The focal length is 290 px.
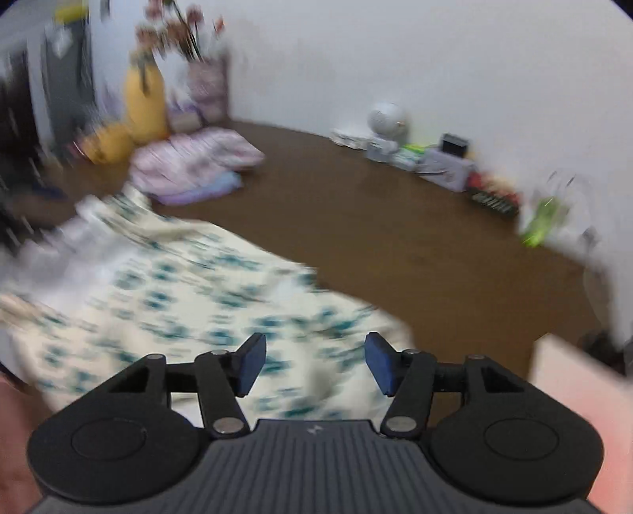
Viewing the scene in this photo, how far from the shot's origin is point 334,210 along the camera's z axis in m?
0.438

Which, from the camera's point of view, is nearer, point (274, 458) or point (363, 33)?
point (274, 458)

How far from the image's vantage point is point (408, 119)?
21.66 inches

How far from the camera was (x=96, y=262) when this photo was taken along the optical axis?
325 millimetres

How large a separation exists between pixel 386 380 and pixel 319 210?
1.204 ft

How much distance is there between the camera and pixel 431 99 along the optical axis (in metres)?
0.493

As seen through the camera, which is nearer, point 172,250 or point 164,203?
point 172,250

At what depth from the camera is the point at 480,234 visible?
1.354 feet

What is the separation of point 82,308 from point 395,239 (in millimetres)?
407

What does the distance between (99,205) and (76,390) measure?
1.248ft

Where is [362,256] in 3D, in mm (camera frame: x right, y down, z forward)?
(56, -17, 359)

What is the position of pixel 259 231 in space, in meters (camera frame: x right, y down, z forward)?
(-0.077, -0.053, 0.390)

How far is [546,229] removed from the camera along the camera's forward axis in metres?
0.354

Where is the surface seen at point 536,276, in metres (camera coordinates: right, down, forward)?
(0.317, 0.009, 0.343)

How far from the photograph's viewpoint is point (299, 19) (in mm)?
554

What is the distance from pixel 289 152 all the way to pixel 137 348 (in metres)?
0.529

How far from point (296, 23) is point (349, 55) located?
197 millimetres

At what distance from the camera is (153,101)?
713 millimetres

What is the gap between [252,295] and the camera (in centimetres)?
29.5

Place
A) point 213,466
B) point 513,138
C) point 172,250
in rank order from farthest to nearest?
point 513,138 → point 172,250 → point 213,466

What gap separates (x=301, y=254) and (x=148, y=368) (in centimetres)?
28.9

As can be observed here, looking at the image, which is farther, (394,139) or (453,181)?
(394,139)

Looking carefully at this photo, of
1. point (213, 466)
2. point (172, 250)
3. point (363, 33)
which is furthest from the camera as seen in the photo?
point (363, 33)
